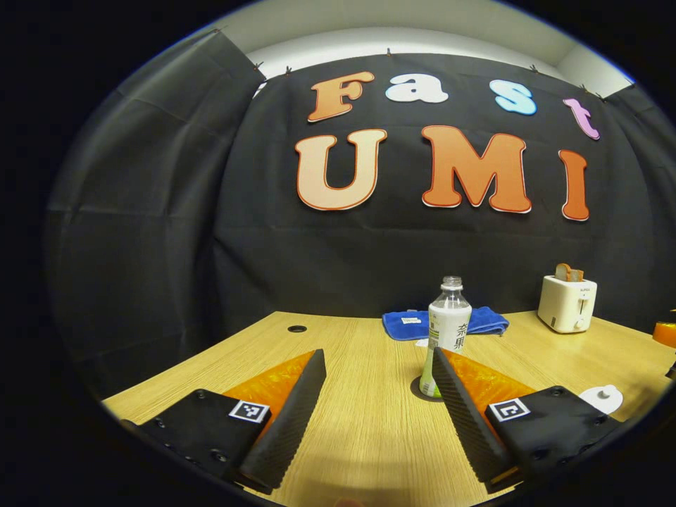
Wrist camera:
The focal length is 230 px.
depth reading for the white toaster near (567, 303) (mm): 346
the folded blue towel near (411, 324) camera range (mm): 568
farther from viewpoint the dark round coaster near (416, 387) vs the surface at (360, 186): surface at (360, 186)
